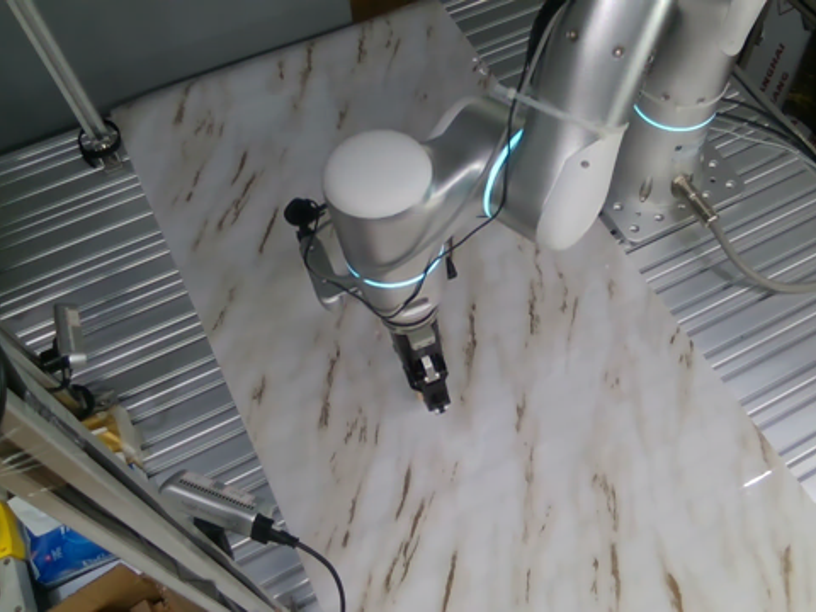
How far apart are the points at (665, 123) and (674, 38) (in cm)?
13.3
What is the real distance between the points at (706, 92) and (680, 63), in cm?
6.3
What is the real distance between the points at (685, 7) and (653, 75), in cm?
12.0
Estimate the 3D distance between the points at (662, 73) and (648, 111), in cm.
7.0
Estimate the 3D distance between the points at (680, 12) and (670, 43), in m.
0.051
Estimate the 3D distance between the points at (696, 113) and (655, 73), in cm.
8.3
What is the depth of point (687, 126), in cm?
108.8
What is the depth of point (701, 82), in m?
1.015
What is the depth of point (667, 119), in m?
1.079
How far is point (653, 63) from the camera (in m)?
1.028
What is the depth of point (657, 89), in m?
1.047
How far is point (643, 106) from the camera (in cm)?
108.8
